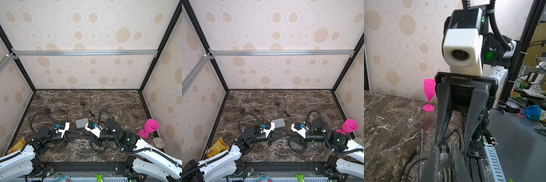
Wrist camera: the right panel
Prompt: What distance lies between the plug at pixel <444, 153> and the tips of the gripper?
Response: Looks like 0.3 inches.

